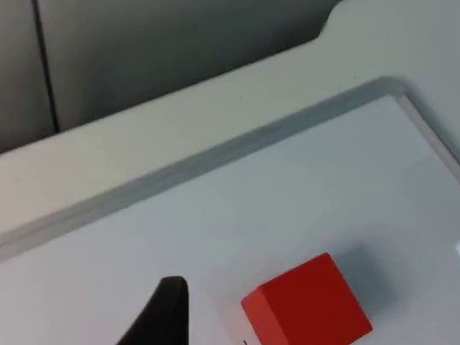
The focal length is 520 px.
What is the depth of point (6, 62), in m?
0.376
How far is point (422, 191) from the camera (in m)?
0.398
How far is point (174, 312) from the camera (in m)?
0.093
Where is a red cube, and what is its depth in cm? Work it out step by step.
Location: (308, 308)
Edges: (259, 339), (351, 292)
Size in pixels = √((351 - 259)² + (339 - 292)²) = 103 px
True size ≈ 6.3 cm
Depth = focal length · true size / size in pixels = 520 · 6.3 / 103 = 31.8 cm
